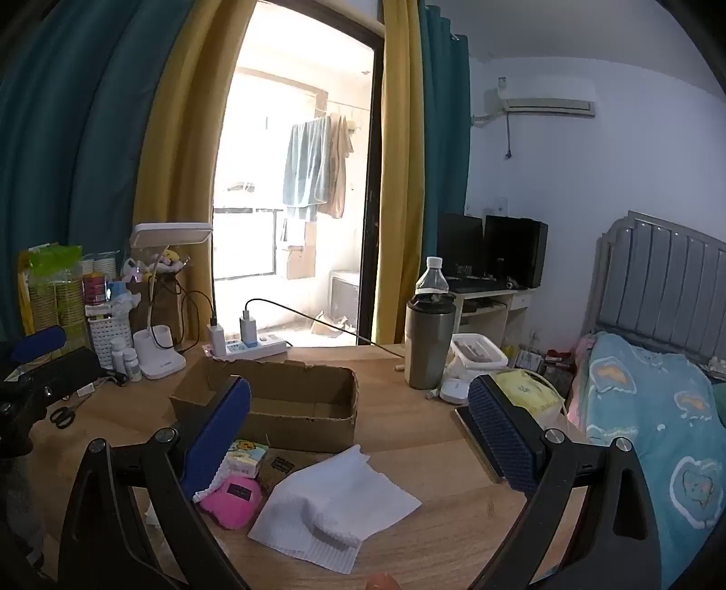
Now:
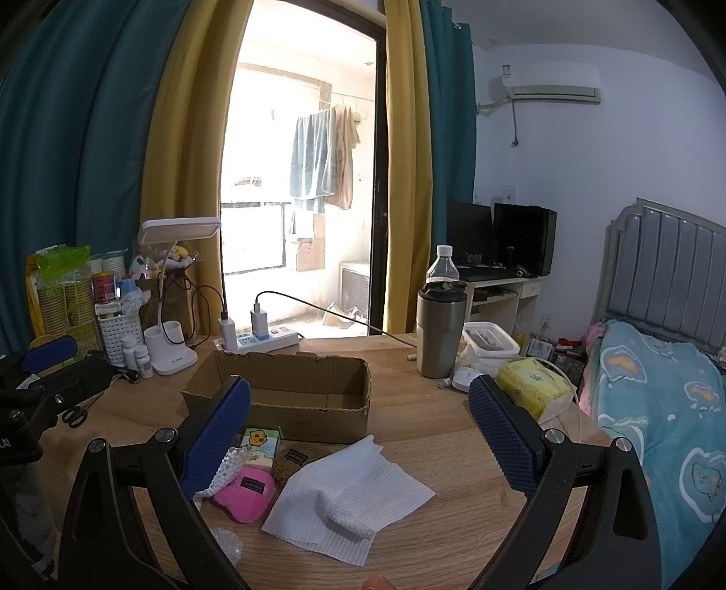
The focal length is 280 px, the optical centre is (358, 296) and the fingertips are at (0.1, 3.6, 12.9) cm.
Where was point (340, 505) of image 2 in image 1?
[326, 514]
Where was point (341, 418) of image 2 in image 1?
[328, 427]
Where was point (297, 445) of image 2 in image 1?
[284, 453]
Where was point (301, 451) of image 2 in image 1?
[287, 460]
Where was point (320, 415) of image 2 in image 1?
[307, 423]
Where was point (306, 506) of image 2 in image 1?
[292, 514]
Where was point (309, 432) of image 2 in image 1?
[296, 441]
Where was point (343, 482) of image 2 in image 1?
[329, 490]
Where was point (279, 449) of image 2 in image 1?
[266, 457]
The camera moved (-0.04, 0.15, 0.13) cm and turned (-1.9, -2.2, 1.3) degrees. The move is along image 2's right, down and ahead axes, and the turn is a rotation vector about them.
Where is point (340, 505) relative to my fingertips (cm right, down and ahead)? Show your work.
Same point in image 1: (326, 514)
Lens distortion: too large to triangulate
Depth by eye ≈ 21.5 cm
Right of the camera ≈ -1.8 cm
Down from the camera ≈ 20.2 cm
From the fingertips = (right, down, depth) − fingertips = (-1.8, 20.2, 21.5) − (0.1, 3.6, 12.9) = (-1.9, 16.6, 8.6) cm
Would the fingertips close on that exact spot? no
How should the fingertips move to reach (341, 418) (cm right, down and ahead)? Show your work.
Same point in image 1: (328, 427)
Lens distortion: small
Corrected for the turn = (328, 427) rotated by (1.9, 2.2, -1.3) degrees = (342, 416)
Disparity in y = 416 − 418 = -2 px, too small to triangulate
Depth by eye ≈ 31.5 cm
Right of the camera ≈ -2.1 cm
Down from the camera ≈ 14.6 cm
From the fingertips = (right, down, depth) − fingertips = (-2.1, 14.6, 31.5) − (0.1, 3.6, 12.9) = (-2.2, 11.0, 18.6) cm
Would the fingertips close on that exact spot? no
